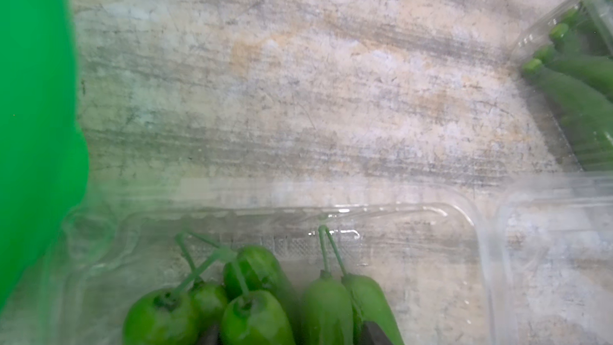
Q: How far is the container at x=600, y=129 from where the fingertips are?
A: 0.19 m
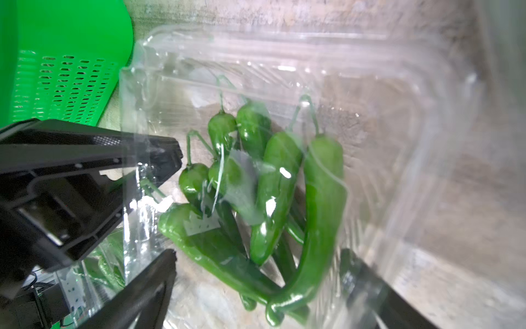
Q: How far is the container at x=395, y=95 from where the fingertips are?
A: 0.11 m
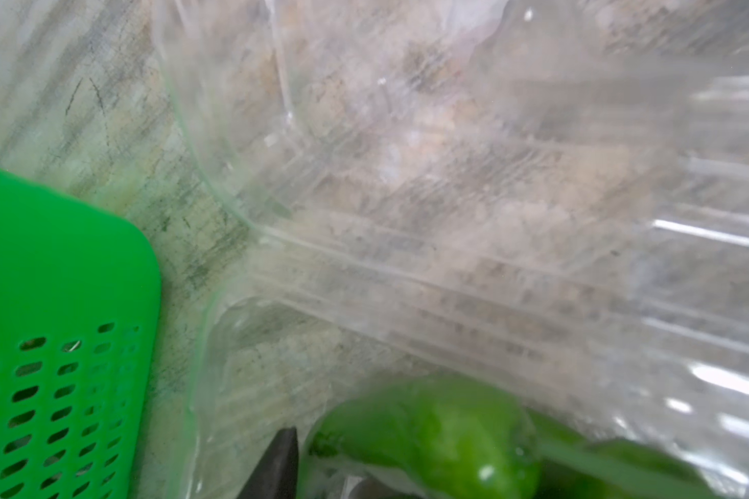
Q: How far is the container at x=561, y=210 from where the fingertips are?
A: 0.09 m
